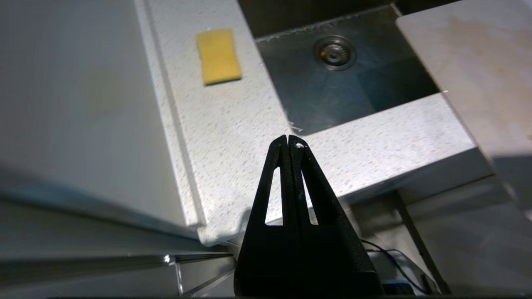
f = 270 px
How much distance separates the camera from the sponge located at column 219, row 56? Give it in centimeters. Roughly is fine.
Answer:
Approximately 43 centimeters
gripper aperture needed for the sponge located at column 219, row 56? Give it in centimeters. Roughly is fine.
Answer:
Approximately 6 centimeters
